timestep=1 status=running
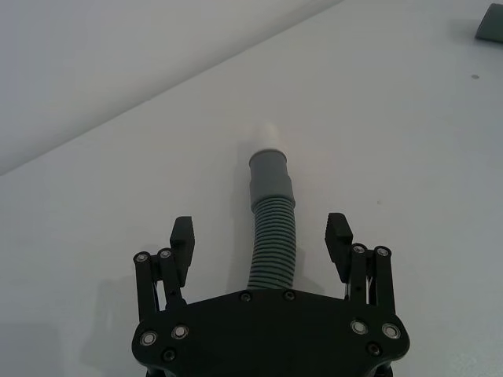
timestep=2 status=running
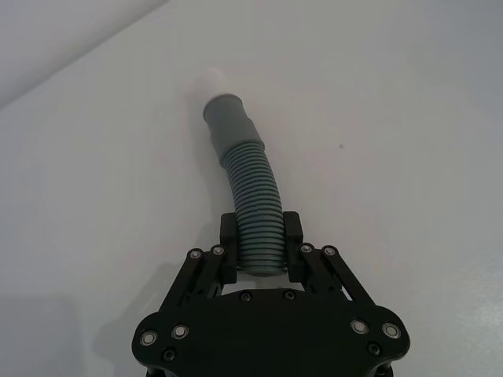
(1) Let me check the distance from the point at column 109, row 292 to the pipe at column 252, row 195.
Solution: 0.101 m
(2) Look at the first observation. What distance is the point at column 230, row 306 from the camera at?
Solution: 0.113 m
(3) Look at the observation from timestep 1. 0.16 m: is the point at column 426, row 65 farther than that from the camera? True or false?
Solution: True
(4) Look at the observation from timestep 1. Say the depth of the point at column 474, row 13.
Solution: 0.397 m
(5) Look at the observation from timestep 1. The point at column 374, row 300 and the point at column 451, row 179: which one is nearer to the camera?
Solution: The point at column 374, row 300
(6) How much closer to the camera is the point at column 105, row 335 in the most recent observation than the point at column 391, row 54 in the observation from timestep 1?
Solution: 0.176 m
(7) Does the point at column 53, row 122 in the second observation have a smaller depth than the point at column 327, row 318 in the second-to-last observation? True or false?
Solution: False
